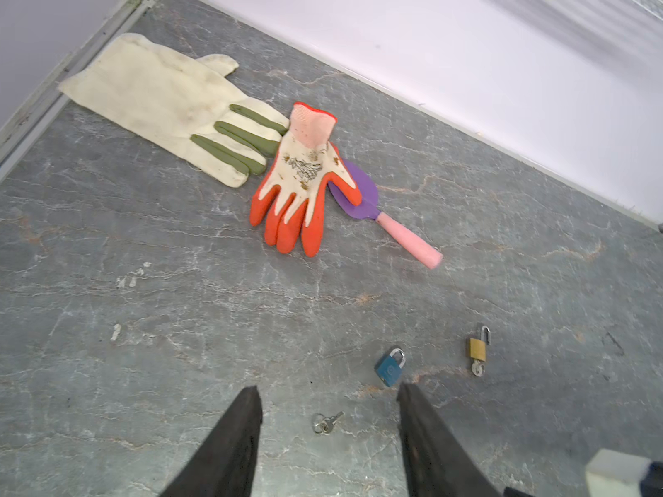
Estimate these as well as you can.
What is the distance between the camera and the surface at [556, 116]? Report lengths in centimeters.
52 cm
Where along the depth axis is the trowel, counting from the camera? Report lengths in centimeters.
39 cm
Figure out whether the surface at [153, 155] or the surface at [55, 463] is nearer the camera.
the surface at [55, 463]
